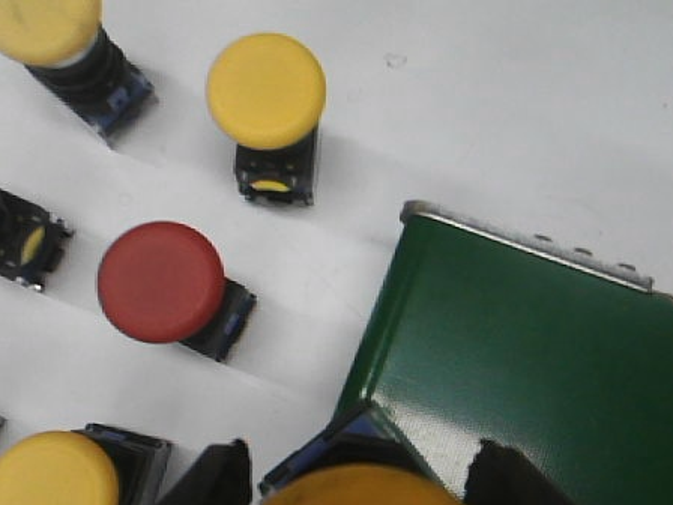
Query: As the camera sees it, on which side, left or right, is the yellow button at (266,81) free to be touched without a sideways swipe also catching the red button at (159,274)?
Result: right
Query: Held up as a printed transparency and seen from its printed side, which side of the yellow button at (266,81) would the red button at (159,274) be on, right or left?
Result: left
